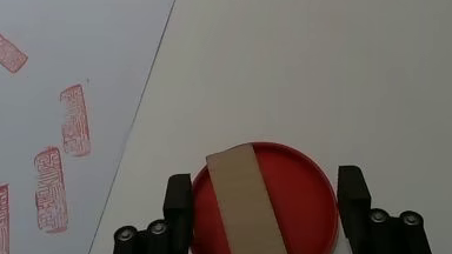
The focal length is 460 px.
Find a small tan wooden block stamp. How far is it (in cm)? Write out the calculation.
Position in the image: (245, 213)
Edge pixels: (223, 223), (273, 210)
Apparent span = √((273 − 223)² + (223 − 210)²) = 52 px
Real span ≈ 1.9 cm
Depth = focal length × real span / apparent span = 460 × 1.9 / 52 = 16.8 cm
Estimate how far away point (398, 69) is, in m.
0.250
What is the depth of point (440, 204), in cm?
20.4
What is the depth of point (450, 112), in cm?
23.5
